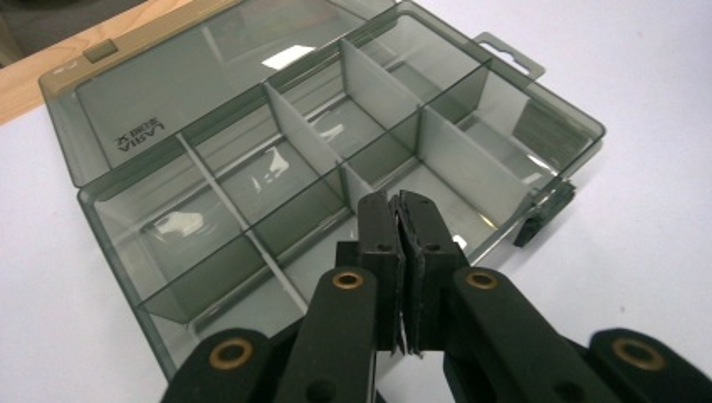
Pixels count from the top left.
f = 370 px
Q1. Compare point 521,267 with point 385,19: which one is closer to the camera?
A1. point 521,267

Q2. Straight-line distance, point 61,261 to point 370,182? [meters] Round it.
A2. roughly 0.16 m

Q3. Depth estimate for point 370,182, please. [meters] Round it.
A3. roughly 0.19 m

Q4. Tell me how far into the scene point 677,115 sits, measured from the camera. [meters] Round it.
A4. roughly 0.21 m

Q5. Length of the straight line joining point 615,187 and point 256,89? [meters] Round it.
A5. roughly 0.19 m

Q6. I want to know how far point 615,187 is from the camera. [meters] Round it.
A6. roughly 0.19 m

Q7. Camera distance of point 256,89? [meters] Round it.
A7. roughly 0.18 m

